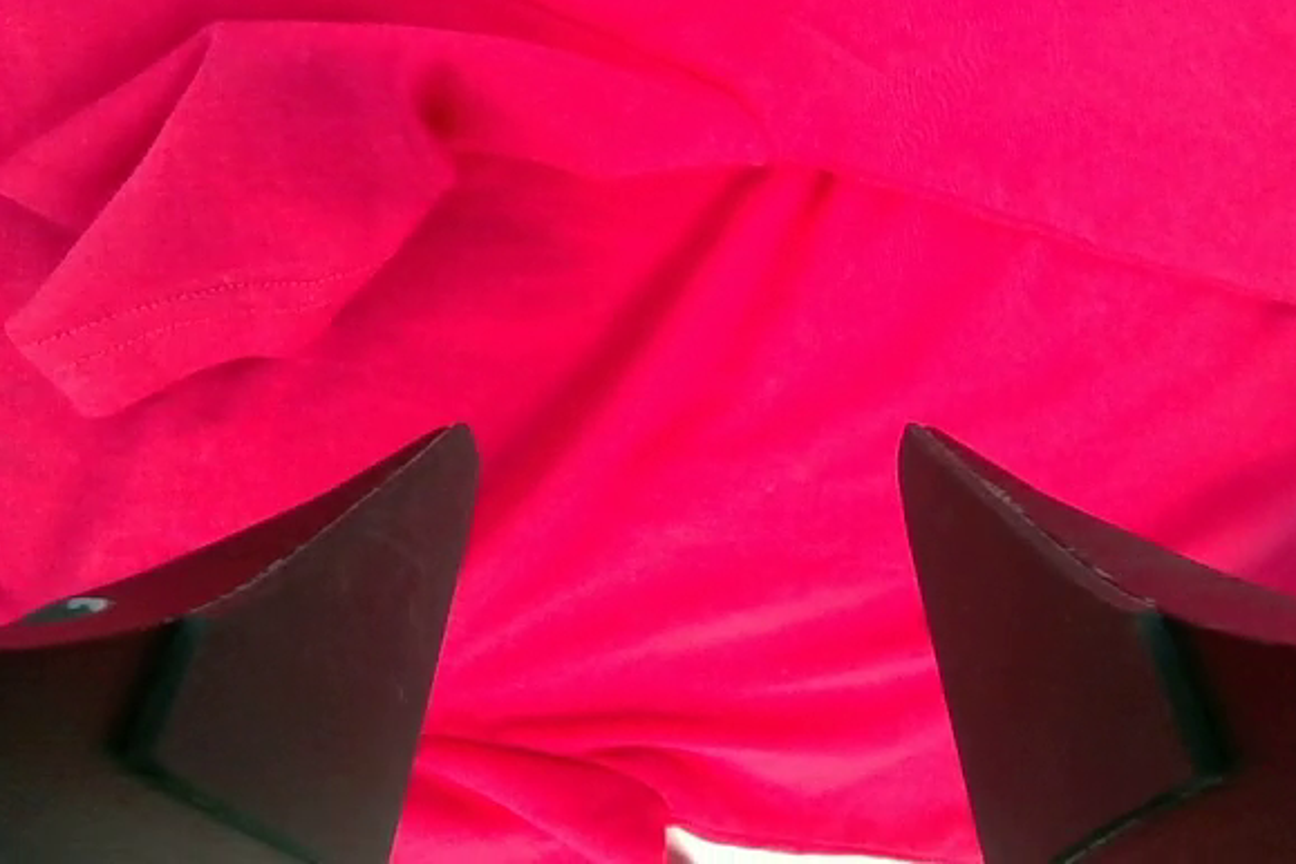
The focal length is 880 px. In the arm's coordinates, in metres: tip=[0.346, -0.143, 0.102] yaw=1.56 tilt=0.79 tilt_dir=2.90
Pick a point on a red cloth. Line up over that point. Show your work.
Red cloth: pixel (686, 142)
Where the gripper would land: (616, 364)
Offset right in the image ≈ 0.019 m
Offset up in the image ≈ 0.058 m
Image right, in the arm's axes = (cos(yaw), sin(yaw)) = (cos(1.56), sin(1.56)) = (0.011, 1.000)
Image up, in the arm's axes = (-sin(yaw), cos(yaw)) = (-1.000, 0.011)
Move = offset right × image right + offset up × image up = 0.019 × (0.011, 1.000) + 0.058 × (-1.000, 0.011) = (-0.058, 0.020) m
Target = tip + move = (0.346, -0.143) + (-0.058, 0.020) = (0.288, -0.123) m
Distance to move = √((-0.058)² + 0.020²) = 0.061 m
Lined up to begin with (within 0.02 m)? 0.061 ≥ 0.02, so no
